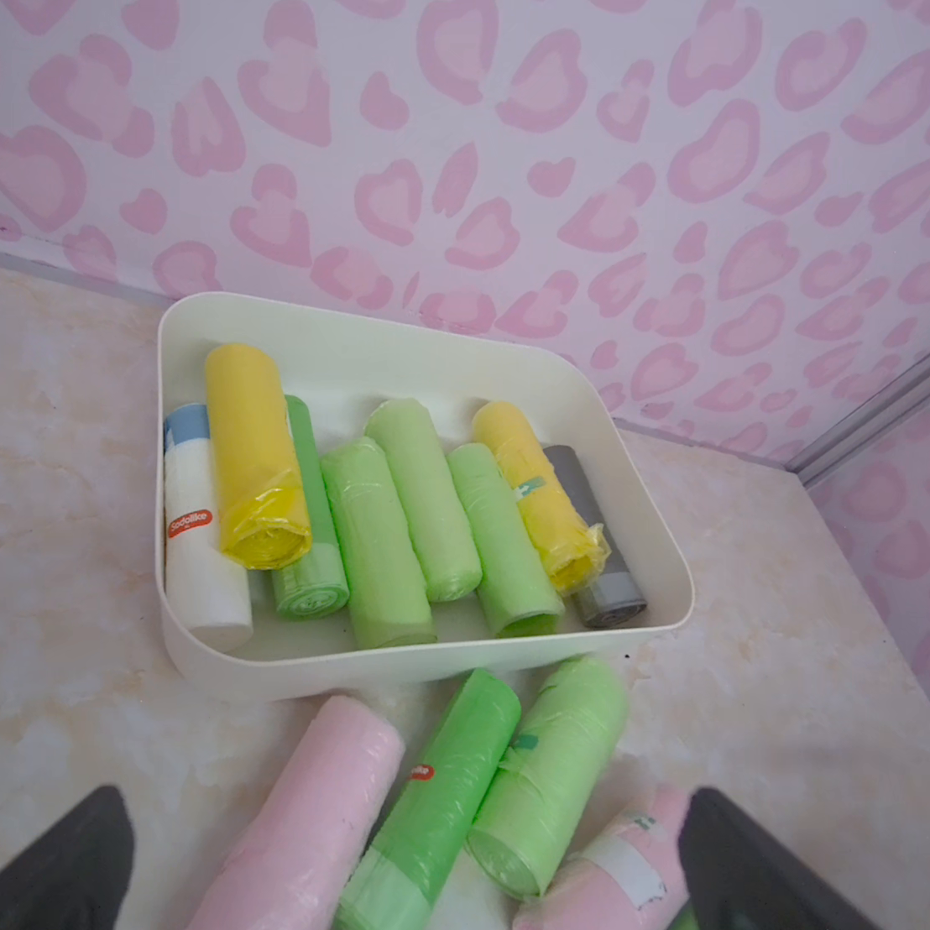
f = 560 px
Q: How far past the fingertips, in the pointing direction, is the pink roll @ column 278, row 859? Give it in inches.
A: Around 3.6 in
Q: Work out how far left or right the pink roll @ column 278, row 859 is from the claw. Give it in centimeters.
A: Left by 5.6 cm
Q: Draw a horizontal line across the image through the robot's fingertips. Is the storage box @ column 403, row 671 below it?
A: No
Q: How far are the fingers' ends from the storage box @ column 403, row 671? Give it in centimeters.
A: Around 22.8 cm
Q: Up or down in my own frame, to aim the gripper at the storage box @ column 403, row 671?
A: Down
